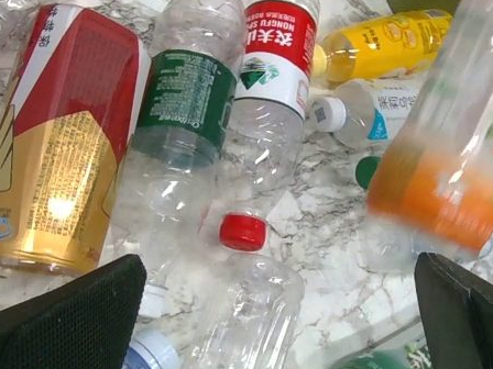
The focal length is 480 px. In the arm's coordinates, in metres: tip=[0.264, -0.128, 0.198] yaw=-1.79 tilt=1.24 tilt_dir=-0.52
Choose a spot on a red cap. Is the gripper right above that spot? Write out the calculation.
Red cap: pixel (243, 230)
Where the gripper would land: (80, 295)
Gap right in the picture ≈ 0.089 m
Gap up in the picture ≈ 0.045 m
Picture right, in the arm's axes = (cos(yaw), sin(yaw)) = (cos(-1.79), sin(-1.79)) = (-0.217, -0.976)
Picture up, in the arm's axes = (-sin(yaw), cos(yaw)) = (0.976, -0.217)
Move = gap right * picture right + gap up * picture up = 0.089 * (-0.217, -0.976) + 0.045 * (0.976, -0.217) = (0.025, -0.097) m
New position = tip + move = (0.264, -0.128) + (0.025, -0.097) = (0.289, -0.225) m
Length of the move = sqrt(0.025^2 + (-0.097)^2) = 0.100 m
Lined up (within 0.02 m)? 0.100 >= 0.02, so no
